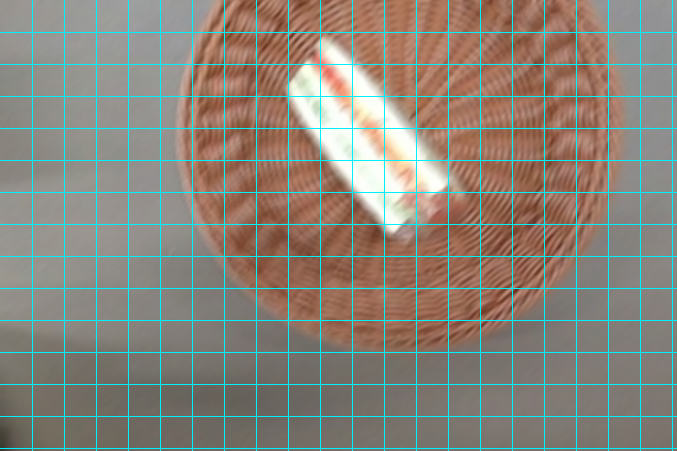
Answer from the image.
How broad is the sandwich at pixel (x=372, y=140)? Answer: 0.053 m
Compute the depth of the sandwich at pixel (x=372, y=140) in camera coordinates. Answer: 0.469 m
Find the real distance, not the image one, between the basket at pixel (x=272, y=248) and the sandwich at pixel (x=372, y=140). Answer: 0.133 m
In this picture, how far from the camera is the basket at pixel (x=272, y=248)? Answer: 0.566 m
